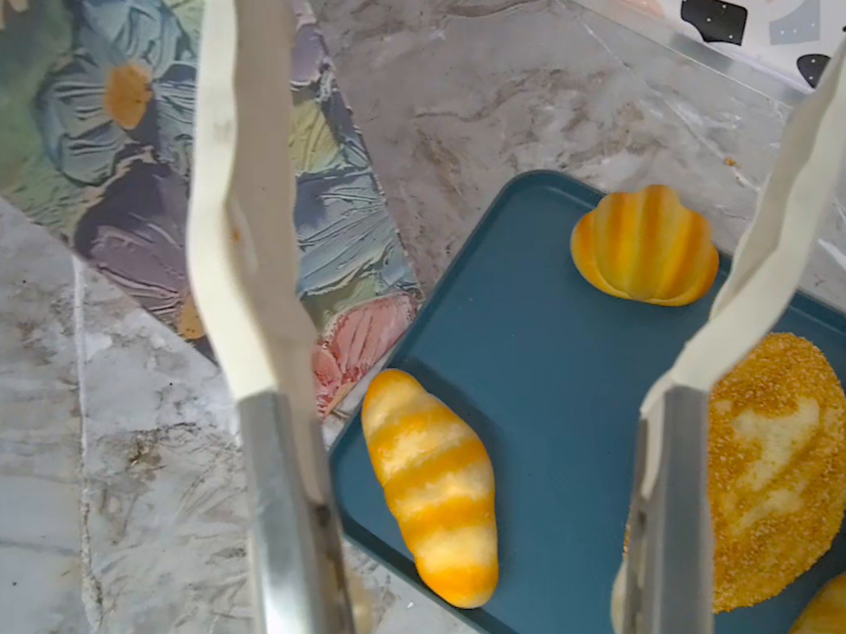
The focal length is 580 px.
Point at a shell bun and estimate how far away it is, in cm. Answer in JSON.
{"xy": [643, 243], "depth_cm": 34.7}
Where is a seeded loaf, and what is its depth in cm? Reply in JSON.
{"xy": [779, 474], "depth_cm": 28.6}
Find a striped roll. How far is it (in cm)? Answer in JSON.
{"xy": [433, 485], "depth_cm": 30.7}
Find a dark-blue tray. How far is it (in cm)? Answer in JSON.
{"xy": [541, 358], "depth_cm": 37.1}
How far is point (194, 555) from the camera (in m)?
0.332
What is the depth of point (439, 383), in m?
0.365
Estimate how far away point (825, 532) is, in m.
0.291
